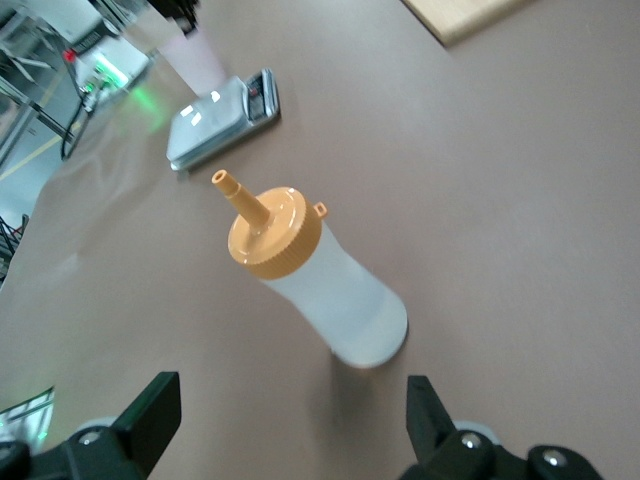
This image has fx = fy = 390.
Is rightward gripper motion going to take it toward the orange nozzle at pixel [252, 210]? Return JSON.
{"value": false}

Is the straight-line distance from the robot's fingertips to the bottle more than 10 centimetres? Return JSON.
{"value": false}

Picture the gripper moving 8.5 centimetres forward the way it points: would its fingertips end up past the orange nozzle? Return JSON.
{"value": true}

